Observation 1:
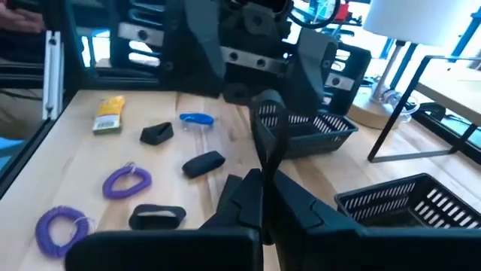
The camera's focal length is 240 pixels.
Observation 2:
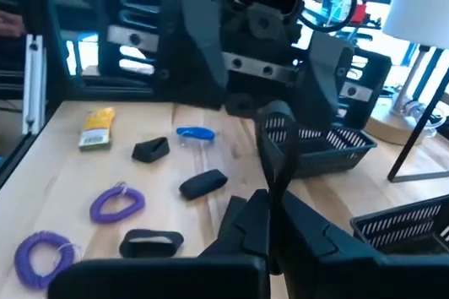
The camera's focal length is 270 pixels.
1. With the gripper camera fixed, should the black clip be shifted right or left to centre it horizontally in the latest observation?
Right
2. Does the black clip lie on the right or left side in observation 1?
Left
